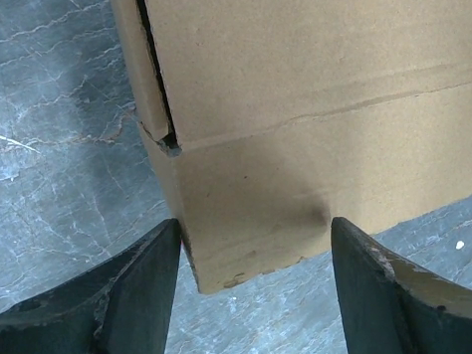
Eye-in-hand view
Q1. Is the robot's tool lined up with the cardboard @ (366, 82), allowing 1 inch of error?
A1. No

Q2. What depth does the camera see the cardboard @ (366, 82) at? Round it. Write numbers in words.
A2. Five inches

